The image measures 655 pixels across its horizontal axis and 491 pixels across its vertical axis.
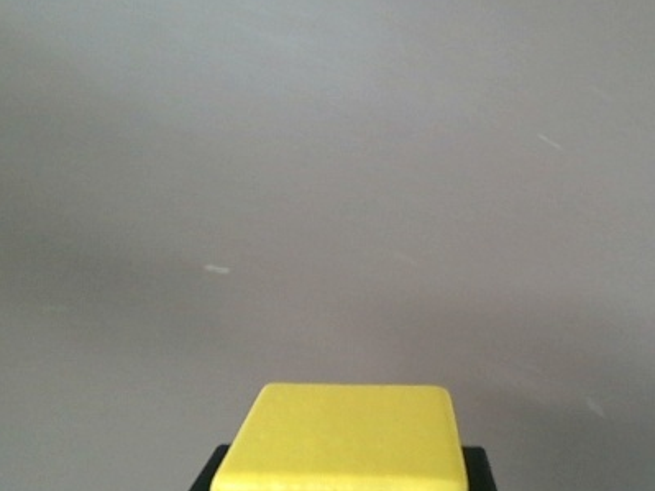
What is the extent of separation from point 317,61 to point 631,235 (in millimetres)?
189

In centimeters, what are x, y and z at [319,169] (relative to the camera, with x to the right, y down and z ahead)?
(-0.4, -4.1, 34.8)

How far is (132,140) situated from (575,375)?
27.8 cm

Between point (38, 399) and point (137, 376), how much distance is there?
6.6 centimetres

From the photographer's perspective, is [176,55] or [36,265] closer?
[176,55]

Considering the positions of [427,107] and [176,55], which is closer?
[427,107]

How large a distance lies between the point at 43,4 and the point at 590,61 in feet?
0.979

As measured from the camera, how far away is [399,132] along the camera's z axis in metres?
0.337

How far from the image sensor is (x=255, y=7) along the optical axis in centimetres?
34.5

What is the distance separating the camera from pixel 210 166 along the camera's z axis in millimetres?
361

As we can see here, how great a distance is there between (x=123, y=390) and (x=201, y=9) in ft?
0.731

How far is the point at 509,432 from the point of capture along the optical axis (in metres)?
0.344

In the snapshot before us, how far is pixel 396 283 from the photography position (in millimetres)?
347

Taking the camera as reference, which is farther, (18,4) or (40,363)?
(40,363)

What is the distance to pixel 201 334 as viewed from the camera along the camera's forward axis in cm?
37.5

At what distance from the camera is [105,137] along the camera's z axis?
37.2 cm

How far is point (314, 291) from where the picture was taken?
0.358 m

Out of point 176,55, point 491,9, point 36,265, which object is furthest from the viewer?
point 36,265

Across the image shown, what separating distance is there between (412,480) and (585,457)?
0.259m

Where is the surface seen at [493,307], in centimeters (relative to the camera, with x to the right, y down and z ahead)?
(9.0, 3.4, 33.8)

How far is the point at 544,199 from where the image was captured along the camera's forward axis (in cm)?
32.5

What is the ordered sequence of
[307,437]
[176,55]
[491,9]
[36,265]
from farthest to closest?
[36,265], [176,55], [491,9], [307,437]

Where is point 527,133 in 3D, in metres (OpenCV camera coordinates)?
(0.104, -0.058, 0.323)
